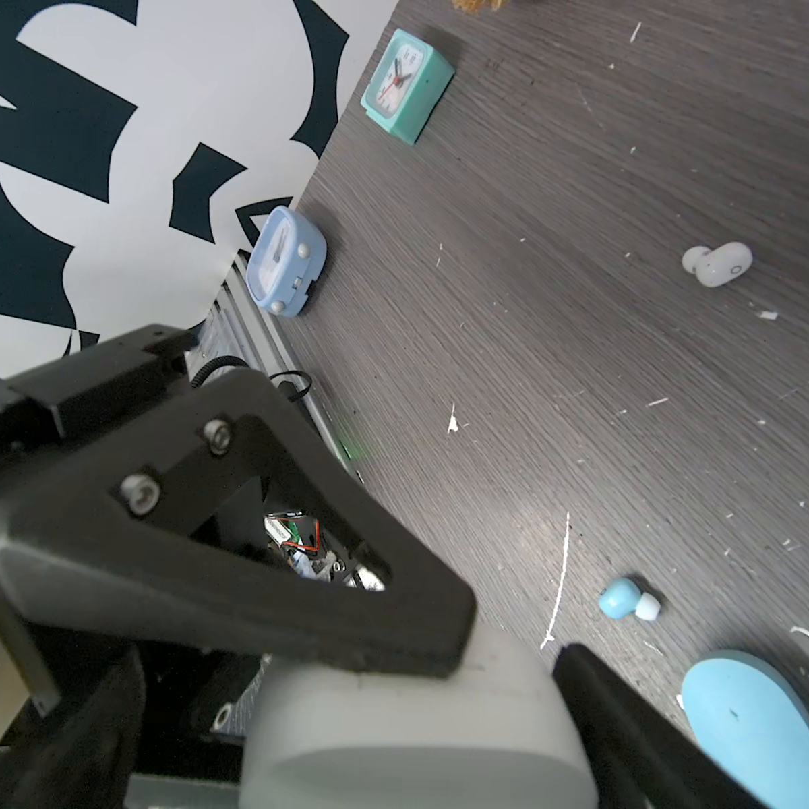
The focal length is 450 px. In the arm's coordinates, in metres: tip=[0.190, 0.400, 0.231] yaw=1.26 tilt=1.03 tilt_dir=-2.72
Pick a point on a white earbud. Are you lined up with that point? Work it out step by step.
White earbud: pixel (718, 262)
Where the gripper would land if lowered straight down: (652, 574)
Error right in the image ≈ 0.051 m
Error up in the image ≈ 0.138 m
Image right, in the arm's axes = (cos(yaw), sin(yaw)) = (cos(1.26), sin(1.26)) = (0.306, 0.952)
Image up, in the arm's axes = (-sin(yaw), cos(yaw)) = (-0.952, 0.306)
Move = error right × image right + error up × image up = 0.051 × (0.306, 0.952) + 0.138 × (-0.952, 0.306) = (-0.116, 0.091) m
Target = tip + move = (0.190, 0.400) + (-0.116, 0.091) = (0.074, 0.491) m
Distance to move = √((-0.116)² + 0.091²) = 0.147 m
Lined up (within 0.02 m)? 0.147 ≥ 0.02, so no
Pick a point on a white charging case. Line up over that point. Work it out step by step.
White charging case: pixel (407, 727)
Where the gripper would land if lowered straight down: (652, 574)
Error right in the image ≈ 0.029 m (measured parallel to the ground, though from here the point appears left of the landing spot)
Error up in the image ≈ 0.001 m
Image right, in the arm's axes = (cos(yaw), sin(yaw)) = (cos(1.26), sin(1.26)) = (0.306, 0.952)
Image up, in the arm's axes = (-sin(yaw), cos(yaw)) = (-0.952, 0.306)
Move = error right × image right + error up × image up = 0.029 × (0.306, 0.952) + 0.001 × (-0.952, 0.306) = (0.008, 0.028) m
Target = tip + move = (0.190, 0.400) + (0.008, 0.028) = (0.198, 0.428) m
Distance to move = √(0.008² + 0.028²) = 0.029 m
Already lined up (within 0.02 m)? 0.029 ≥ 0.02, so no
